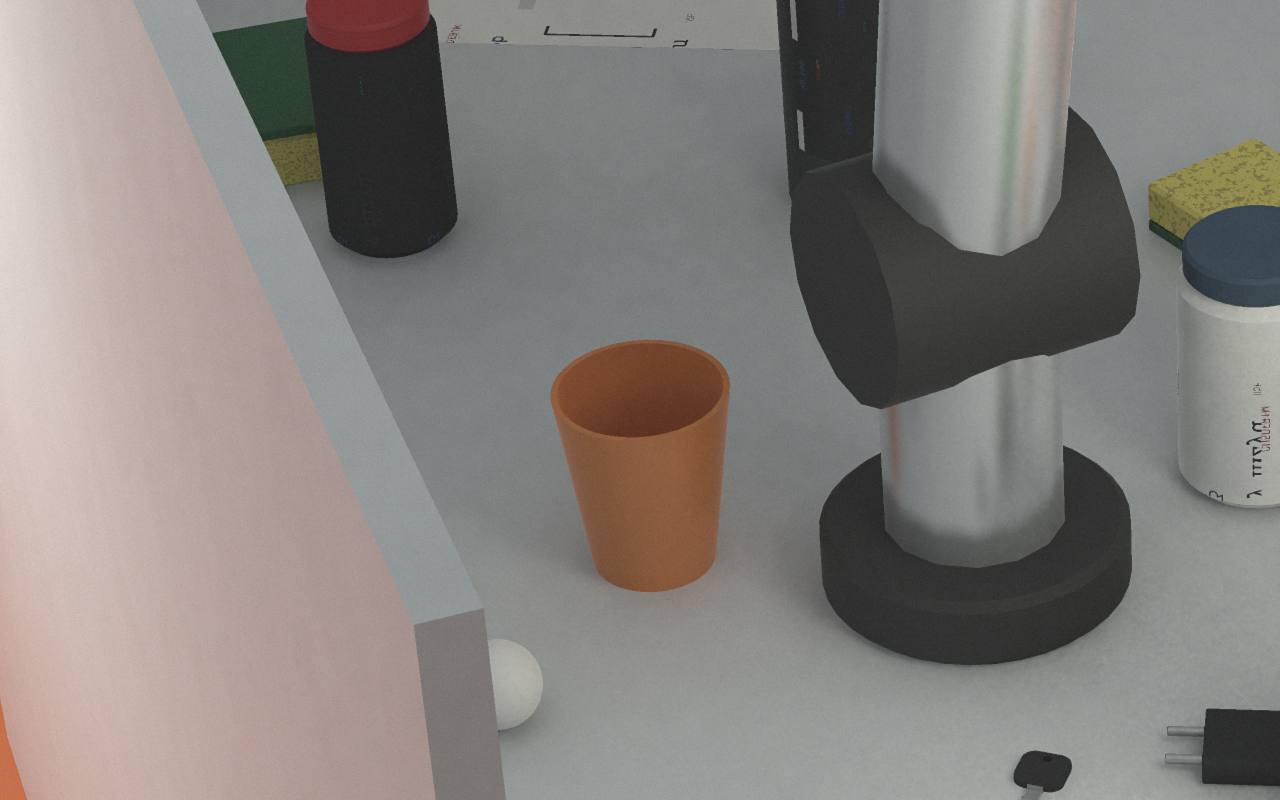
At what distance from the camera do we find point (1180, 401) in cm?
216.7

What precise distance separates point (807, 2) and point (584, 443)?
0.330m

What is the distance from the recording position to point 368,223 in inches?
94.05

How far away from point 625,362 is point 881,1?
11.08 inches

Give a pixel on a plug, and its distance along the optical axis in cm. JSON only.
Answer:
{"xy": [1235, 747], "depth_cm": 200.7}

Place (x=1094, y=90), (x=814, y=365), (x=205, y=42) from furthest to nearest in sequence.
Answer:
(x=1094, y=90) > (x=814, y=365) > (x=205, y=42)

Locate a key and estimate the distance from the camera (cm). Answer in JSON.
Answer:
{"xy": [1041, 773], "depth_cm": 201.9}

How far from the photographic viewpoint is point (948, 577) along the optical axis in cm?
208.7

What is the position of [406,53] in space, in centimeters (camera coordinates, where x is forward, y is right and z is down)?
(234.1, -11.6, -17.2)

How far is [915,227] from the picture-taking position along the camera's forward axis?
1.988 meters

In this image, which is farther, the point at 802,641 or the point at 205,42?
the point at 802,641

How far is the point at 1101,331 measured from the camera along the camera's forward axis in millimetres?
2045

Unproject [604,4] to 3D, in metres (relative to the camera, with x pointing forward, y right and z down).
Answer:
(2.607, -0.020, -0.218)

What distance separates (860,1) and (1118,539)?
1.153ft

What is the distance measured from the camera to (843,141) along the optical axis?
93.14 inches

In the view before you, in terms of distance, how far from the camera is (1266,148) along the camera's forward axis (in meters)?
2.378

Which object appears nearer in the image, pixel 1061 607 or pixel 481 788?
pixel 481 788

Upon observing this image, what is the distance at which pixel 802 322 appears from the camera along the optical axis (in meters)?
2.329

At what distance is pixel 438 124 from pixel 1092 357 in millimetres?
354
